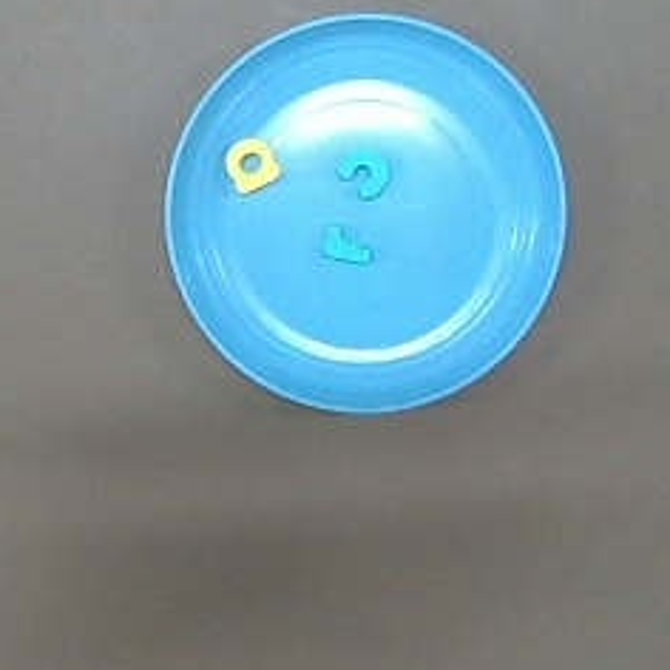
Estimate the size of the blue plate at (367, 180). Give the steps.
Real span ≈ 19.7 cm
Edge pixels: (224, 355), (508, 72)
Apparent span = √((508 - 224)² + (355 - 72)²) = 401 px
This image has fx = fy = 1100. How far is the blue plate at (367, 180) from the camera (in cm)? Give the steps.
Distance = focal length × real span / apparent span = 1100 × 19.7 / 401 = 54.0 cm
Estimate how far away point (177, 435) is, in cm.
58.6
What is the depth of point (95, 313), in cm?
58.0
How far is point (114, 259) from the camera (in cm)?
57.6
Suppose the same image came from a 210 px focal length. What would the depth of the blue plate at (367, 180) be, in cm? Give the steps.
Distance = focal length × real span / apparent span = 210 × 19.7 / 401 = 10.3 cm
